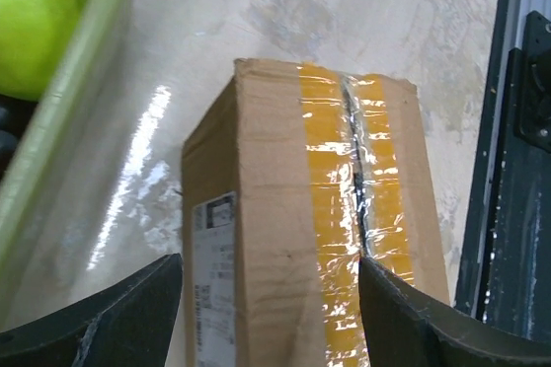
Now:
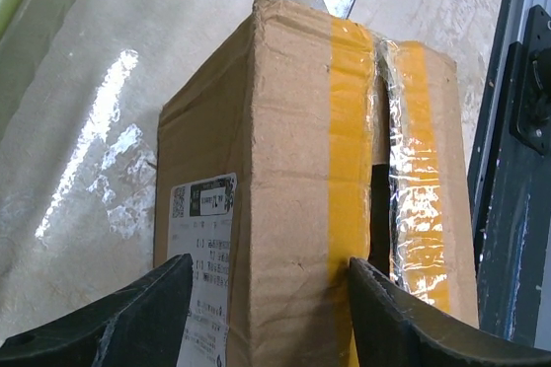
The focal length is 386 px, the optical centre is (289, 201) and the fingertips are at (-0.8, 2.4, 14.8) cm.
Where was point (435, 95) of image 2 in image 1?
[394, 115]
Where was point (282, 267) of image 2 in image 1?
[272, 259]
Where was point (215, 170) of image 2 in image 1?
[222, 190]
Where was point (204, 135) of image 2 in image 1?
[212, 165]
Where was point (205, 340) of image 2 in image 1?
[221, 325]
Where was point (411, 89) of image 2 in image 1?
[371, 113]
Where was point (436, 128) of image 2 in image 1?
[396, 142]
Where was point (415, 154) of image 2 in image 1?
[377, 164]
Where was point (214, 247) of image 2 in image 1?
[224, 250]
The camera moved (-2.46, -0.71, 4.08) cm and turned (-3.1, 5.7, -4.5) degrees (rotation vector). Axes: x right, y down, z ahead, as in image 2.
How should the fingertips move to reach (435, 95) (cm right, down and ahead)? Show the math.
Same point in image 1: (394, 115)
Lens distortion: small
Corrected for the turn = (394, 115) rotated by (3.1, -5.7, 4.5) degrees = (362, 102)
Shift in x = 362 - 435 = -73 px
Pixels from centre = 362 - 289 = 73 px
Depth = (focal length × move right - pixels from centre × move ahead) / shift = (386 × (-2.46) - 73 × 4.08) / (-73) = (-949.56 - 297.84) / (-73) = -1247.4 / (-73) = 17.1 cm
Right of the camera = (x - centre x) × depth / focal length = (435 - 289) × 17.1 / 386 = 6.5 cm
Down from the camera = (y - centre y) × depth / focal length = (95 - 201) × 17.1 / 386 = -4.7 cm
Offset = (right, down, depth) - fingertips = (6.5, -4.7, 17.1) - (-0.8, 2.4, 14.8) = (7.3, -7.1, 2.3) cm
Between the fingers? no
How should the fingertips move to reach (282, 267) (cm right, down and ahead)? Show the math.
Same point in image 1: (272, 259)
Lens distortion: small
Corrected for the turn = (272, 259) rotated by (3.1, -5.7, 4.5) degrees = (230, 235)
Shift in x = 230 - 282 = -52 px
Pixels from centre = 230 - 289 = -59 px
Depth = (focal length × move right - pixels from centre × move ahead) / shift = (386 × (-2.46) - (-59) × 4.08) / (-52) = (-949.56 - (-240.72)) / (-52) = -708.84 / (-52) = 13.6 cm
Right of the camera = (x - centre x) × depth / focal length = (282 - 289) × 13.6 / 386 = -0.2 cm
Down from the camera = (y - centre y) × depth / focal length = (267 - 201) × 13.6 / 386 = 2.3 cm
Offset = (right, down, depth) - fingertips = (-0.2, 2.3, 13.6) - (-0.8, 2.4, 14.8) = (0.6, -0.1, -1.2) cm
Between the fingers? yes
